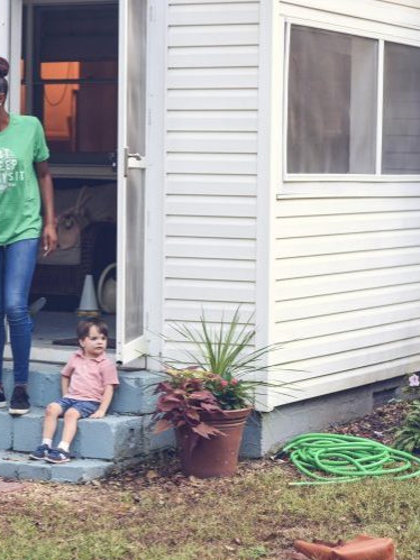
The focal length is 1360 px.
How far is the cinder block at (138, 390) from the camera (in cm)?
766.4
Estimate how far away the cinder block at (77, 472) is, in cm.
724.6
